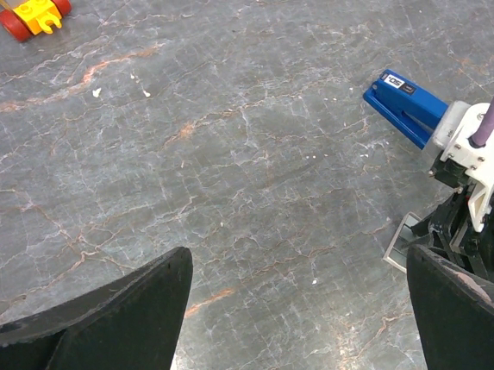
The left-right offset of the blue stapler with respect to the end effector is 12.1 cm to the right.
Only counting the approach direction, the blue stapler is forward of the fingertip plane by 26.1 cm.
